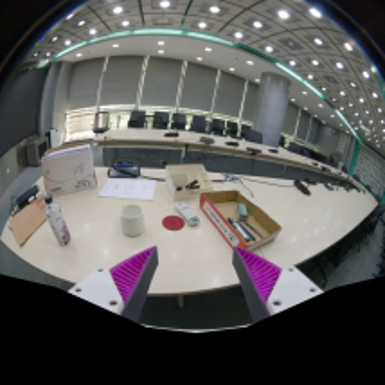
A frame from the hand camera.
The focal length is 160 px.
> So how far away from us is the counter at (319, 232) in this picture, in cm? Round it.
~67 centimeters
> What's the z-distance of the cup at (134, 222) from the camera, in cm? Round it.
~49 centimeters
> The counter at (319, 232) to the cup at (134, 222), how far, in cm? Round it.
~96 centimeters
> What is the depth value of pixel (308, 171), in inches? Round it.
~138 inches
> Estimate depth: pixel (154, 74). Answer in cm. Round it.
~392 centimeters
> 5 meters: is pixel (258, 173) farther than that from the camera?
nope
